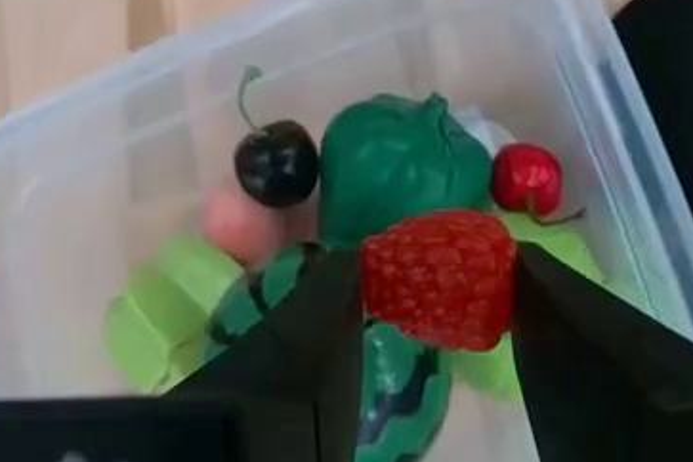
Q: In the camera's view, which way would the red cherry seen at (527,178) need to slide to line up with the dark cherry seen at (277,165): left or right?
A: left
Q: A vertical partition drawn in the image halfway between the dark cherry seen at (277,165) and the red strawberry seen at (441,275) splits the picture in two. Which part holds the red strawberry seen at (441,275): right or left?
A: right
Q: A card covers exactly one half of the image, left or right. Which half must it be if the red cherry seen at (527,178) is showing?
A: left
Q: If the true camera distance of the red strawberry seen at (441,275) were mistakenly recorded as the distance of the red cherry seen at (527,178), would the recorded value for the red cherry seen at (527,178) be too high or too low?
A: too low
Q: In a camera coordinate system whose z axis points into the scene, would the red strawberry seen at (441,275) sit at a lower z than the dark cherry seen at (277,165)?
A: yes
